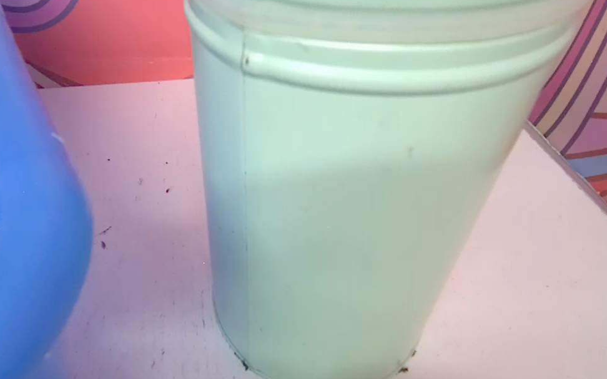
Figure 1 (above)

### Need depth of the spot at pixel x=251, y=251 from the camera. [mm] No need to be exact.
137

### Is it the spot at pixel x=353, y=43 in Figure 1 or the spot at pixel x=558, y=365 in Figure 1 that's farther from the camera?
spot at pixel x=558, y=365 in Figure 1

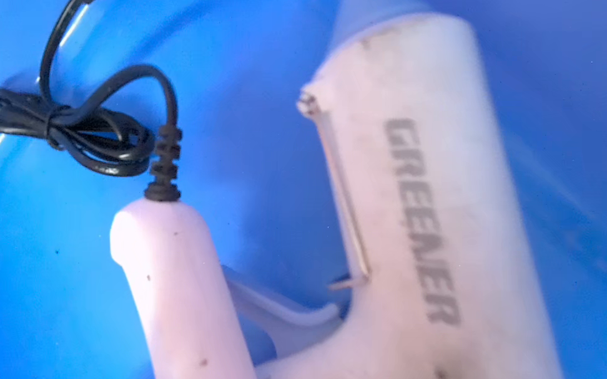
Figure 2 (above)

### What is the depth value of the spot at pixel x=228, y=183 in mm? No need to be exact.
168

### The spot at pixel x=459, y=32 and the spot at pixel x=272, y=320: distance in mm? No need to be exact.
85

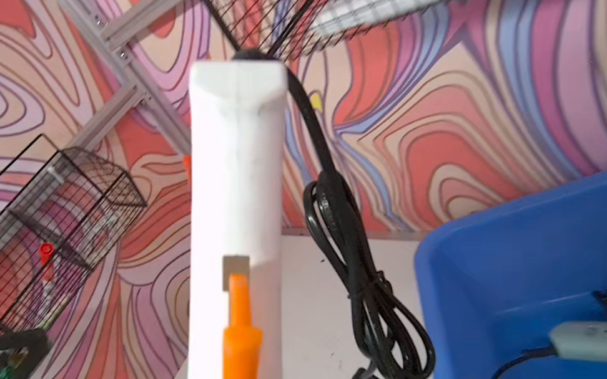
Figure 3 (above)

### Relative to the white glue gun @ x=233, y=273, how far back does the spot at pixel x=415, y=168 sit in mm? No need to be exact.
543

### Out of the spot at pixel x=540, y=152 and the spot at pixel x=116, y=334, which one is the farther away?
spot at pixel x=116, y=334

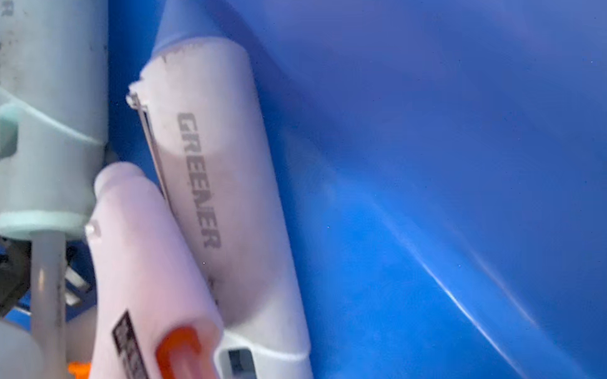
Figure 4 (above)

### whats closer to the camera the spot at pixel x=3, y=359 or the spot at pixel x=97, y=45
spot at pixel x=3, y=359

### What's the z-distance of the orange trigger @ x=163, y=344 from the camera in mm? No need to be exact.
96

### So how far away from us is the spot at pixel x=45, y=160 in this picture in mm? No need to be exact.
138

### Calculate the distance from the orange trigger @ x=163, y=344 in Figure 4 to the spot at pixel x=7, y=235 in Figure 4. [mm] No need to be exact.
88

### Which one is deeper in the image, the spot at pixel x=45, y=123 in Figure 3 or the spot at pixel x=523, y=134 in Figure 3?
spot at pixel x=45, y=123 in Figure 3

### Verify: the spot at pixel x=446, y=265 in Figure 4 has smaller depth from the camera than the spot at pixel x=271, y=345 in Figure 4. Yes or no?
no

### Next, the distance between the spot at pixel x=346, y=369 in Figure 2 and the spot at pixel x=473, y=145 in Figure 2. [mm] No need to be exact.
56

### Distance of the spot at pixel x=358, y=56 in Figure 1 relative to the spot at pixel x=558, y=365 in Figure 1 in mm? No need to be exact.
183

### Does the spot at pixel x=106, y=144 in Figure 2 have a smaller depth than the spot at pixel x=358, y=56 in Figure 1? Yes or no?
no

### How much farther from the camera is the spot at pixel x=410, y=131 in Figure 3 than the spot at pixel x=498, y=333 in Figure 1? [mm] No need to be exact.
380

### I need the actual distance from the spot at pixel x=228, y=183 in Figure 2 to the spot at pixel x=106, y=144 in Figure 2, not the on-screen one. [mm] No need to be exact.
59

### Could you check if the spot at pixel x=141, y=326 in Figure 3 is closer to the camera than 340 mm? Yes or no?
no

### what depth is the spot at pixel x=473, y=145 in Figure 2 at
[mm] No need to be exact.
99

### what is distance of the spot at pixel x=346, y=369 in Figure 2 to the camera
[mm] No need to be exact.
100

